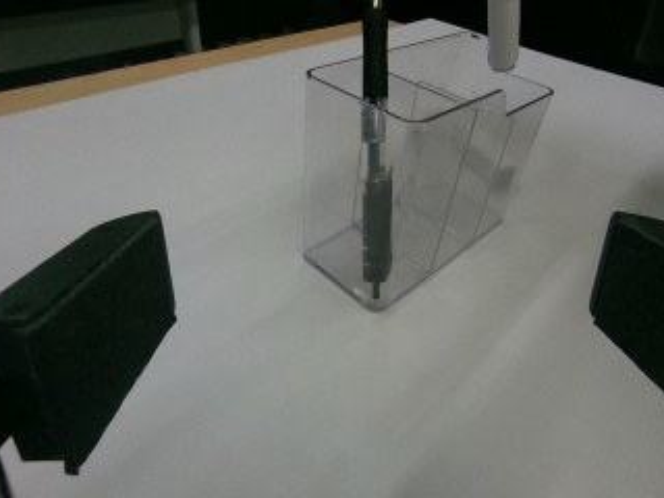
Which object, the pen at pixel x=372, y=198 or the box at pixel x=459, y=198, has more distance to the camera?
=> The box
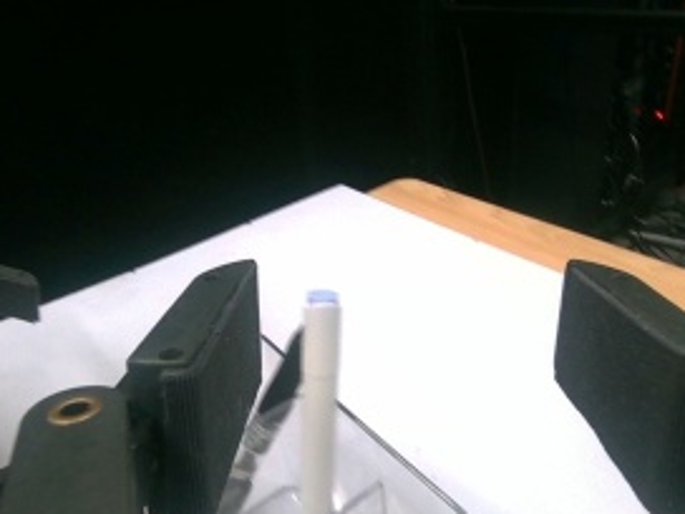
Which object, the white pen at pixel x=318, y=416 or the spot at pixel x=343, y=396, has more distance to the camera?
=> The spot at pixel x=343, y=396
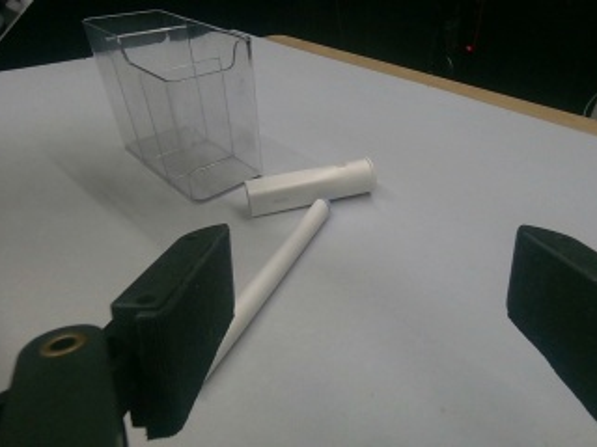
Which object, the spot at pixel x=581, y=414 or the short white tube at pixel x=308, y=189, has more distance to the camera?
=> The short white tube at pixel x=308, y=189
